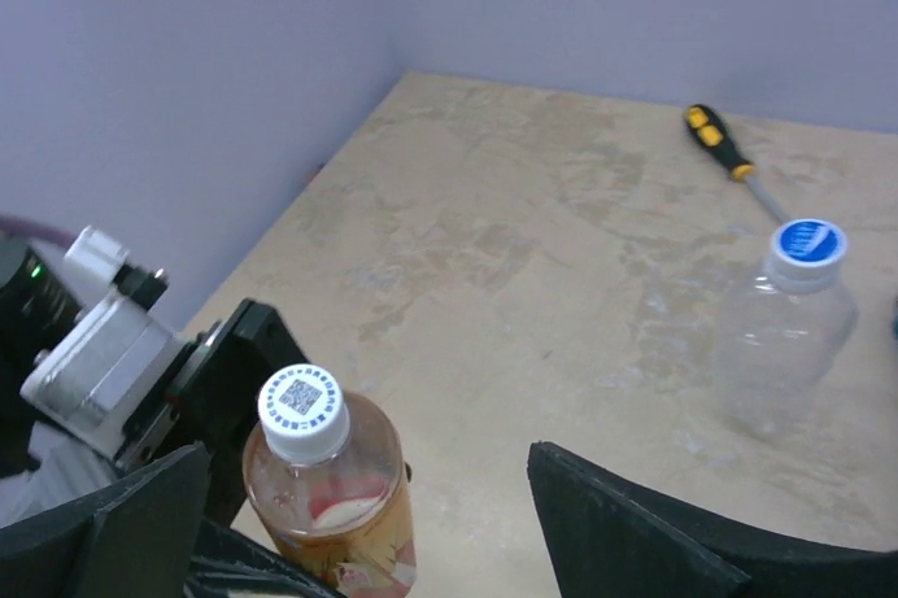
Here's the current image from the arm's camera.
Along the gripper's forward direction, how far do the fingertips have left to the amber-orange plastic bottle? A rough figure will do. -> Approximately 31 mm.
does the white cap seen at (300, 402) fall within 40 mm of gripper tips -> Nope.
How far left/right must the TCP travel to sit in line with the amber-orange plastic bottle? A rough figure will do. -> Left 16 mm.
